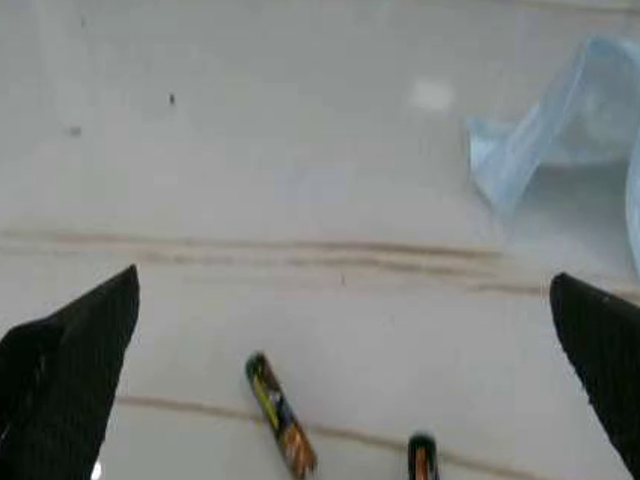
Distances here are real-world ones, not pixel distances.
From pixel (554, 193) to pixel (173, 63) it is 30.0 centimeters.
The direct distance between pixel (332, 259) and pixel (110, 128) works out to 19.0 centimeters.
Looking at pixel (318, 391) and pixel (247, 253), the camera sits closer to pixel (318, 391).
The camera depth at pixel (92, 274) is 24.8 centimeters.
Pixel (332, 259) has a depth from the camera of 25.6 centimeters.
